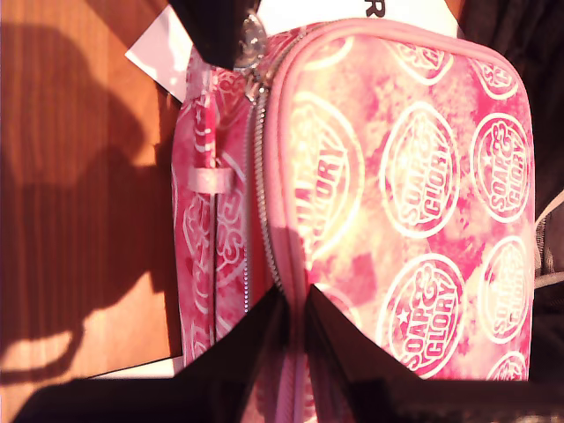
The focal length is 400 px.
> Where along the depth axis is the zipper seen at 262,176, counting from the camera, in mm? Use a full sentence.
The camera is separated from the zipper seen at 262,176 by 119 mm.
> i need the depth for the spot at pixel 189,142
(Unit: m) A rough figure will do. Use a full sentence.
The spot at pixel 189,142 has a depth from the camera of 0.16 m.
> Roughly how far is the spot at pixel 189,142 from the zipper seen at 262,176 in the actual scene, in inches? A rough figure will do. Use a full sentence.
Measured in 3D, the distance from the spot at pixel 189,142 to the zipper seen at 262,176 is 2 in.
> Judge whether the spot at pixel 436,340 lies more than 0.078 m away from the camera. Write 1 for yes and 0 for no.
1
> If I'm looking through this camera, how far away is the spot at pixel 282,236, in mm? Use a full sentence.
From the lens, the spot at pixel 282,236 is about 116 mm away.
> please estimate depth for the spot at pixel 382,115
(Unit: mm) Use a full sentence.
The spot at pixel 382,115 is at a depth of 148 mm.
